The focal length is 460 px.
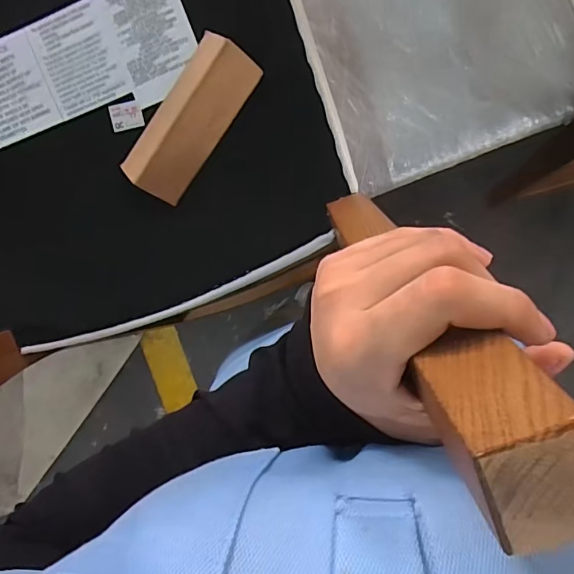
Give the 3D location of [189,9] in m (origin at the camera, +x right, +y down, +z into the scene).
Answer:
(-0.094, -0.268, 0.444)

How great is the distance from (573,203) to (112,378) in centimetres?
142.7

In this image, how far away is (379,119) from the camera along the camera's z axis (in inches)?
21.77

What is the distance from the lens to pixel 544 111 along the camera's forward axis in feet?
1.788

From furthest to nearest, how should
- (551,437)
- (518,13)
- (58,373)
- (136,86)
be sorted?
(58,373) → (518,13) → (136,86) → (551,437)

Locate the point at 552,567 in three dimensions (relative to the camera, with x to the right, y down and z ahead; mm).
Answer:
(75, 79, 130)

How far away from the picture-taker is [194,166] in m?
0.450

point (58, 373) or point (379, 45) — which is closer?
point (379, 45)

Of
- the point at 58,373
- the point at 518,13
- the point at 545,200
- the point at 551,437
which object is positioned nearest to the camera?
the point at 551,437

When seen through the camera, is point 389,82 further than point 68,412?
No

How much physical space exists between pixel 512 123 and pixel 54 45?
51.0 centimetres

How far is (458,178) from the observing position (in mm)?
1223

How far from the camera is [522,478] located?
0.109m

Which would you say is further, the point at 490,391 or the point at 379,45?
the point at 379,45

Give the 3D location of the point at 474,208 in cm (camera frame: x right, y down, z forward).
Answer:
(50.2, -21.0, 123.2)

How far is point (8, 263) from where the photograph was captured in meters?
0.528

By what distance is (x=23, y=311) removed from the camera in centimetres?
54.1

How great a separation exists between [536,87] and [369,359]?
52.7cm

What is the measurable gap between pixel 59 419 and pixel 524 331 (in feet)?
5.216

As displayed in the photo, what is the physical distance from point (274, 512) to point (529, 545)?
76 mm

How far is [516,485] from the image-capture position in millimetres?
109

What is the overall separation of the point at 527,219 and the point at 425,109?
83.5 centimetres

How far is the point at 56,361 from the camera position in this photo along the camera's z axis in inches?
53.40
